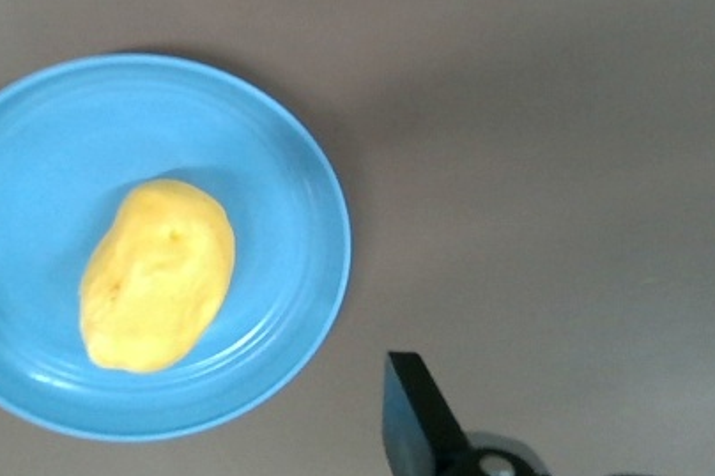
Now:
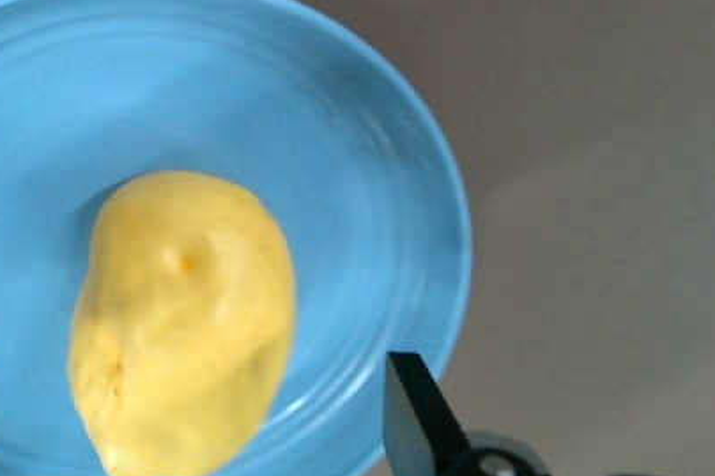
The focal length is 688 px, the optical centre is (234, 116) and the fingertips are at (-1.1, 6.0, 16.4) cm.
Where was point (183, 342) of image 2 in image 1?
[160, 279]
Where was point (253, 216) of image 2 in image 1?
[219, 219]
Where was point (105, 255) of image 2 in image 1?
[126, 219]
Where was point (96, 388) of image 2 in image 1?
[100, 295]
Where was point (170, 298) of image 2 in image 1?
[159, 252]
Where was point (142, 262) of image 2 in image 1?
[148, 228]
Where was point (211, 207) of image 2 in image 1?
[196, 208]
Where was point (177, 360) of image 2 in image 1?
[155, 288]
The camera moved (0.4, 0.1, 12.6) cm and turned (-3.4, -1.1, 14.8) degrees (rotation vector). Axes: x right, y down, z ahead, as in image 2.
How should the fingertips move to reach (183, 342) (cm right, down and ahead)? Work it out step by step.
Match in image 1: (160, 279)
Lens distortion: small
Corrected for the turn = (160, 279) rotated by (3.4, 1.1, -14.8) degrees = (212, 248)
Disparity in y = 248 − 342 = -94 px
Pixels from centre = 248 − 116 = 132 px
Depth = (focal length × move down − pixels from centre × move ahead) / disparity = (688 × 0.1 − 132 × 12.6) / (-94) = (68.8 − 1663.2) / (-94) = -1594.4 / (-94) = 17.0 cm
Right of the camera = (x − centre x) × depth / focal length = (183 − 234) × 17.0 / 688 = -1.3 cm
Down from the camera = (y − centre y) × depth / focal length = (342 − 116) × 17.0 / 688 = 5.6 cm
Offset = (right, down, depth) − fingertips = (-1.3, 5.6, 17.0) − (-1.1, 6.0, 16.4) = (-0.2, -0.4, 0.6) cm
Between the fingers? maybe
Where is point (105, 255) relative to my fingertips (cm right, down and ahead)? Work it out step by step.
Match in image 1: (126, 219)
Lens distortion: small
Corrected for the turn = (126, 219) rotated by (3.4, 1.1, -14.8) degrees = (165, 200)
Disparity in x = 165 − 105 = 60 px
Pixels from centre = 165 − 234 = -69 px
Depth = (focal length × move right − pixels from centre × move ahead) / disparity = (688 × 0.4 − (-69) × 12.6) / 60 = (275.2 − (-869.4)) / 60 = 1144.6 / 60 = 19.1 cm
Right of the camera = (x − centre x) × depth / focal length = (105 − 234) × 19.1 / 688 = -3.6 cm
Down from the camera = (y − centre y) × depth / focal length = (255 − 116) × 19.1 / 688 = 3.9 cm
Offset = (right, down, depth) − fingertips = (-3.6, 3.9, 19.1) − (-1.1, 6.0, 16.4) = (-2.5, -2.1, 2.7) cm
Between the fingers? no
